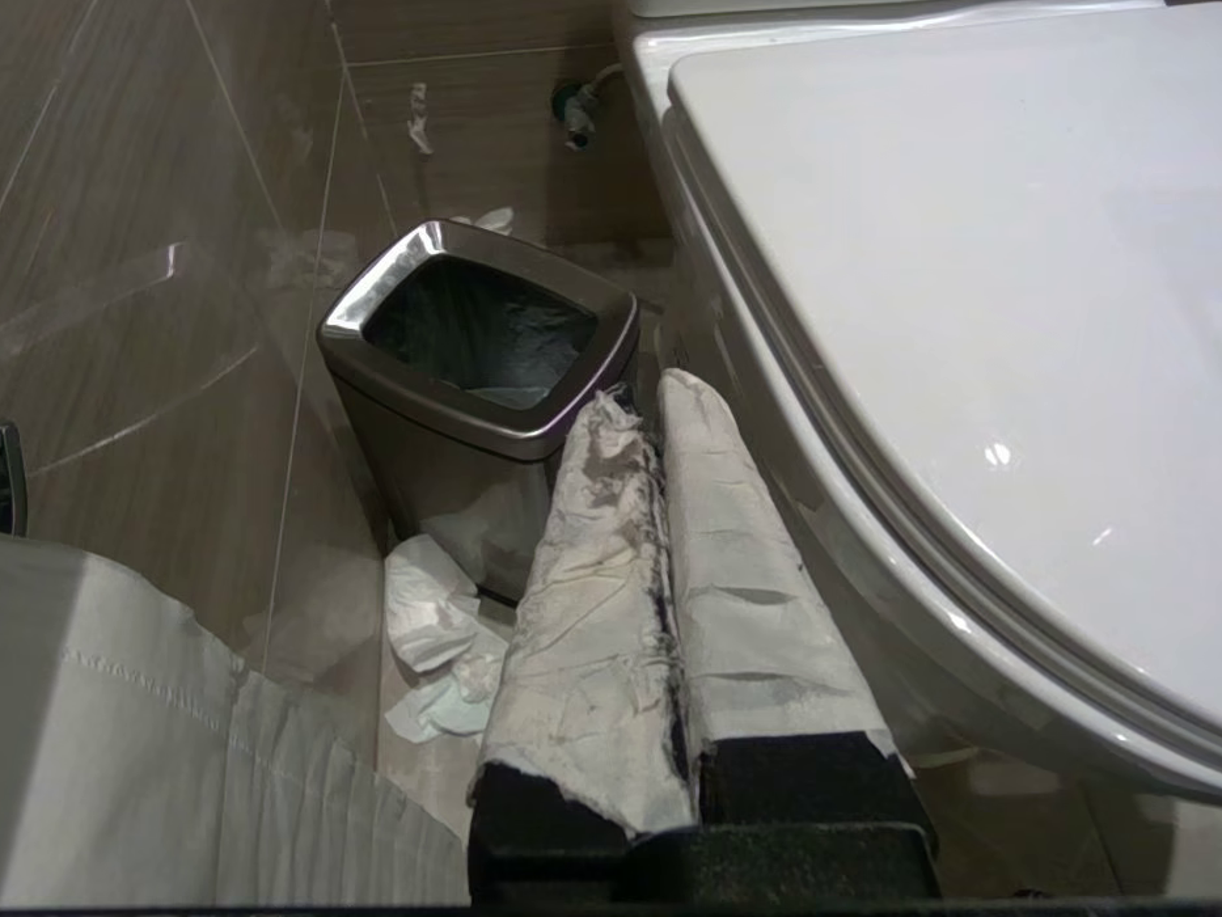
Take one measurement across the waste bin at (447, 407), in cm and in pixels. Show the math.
Actual size: about 28.2 cm
Opposite edges: (392, 518), (528, 244)
Size in pixels = sqrt((528 - 392)^2 + (518 - 244)^2) = 306 px
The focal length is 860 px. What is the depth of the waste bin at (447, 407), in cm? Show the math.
Distance = focal length * actual size / size in pixels = 860 * 28.2 / 306 = 79.3 cm
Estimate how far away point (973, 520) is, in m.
0.363
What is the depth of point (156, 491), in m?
0.409
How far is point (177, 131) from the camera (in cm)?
46.1
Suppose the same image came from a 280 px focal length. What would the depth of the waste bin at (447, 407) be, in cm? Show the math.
Distance = focal length * actual size / size in pixels = 280 * 28.2 / 306 = 25.8 cm
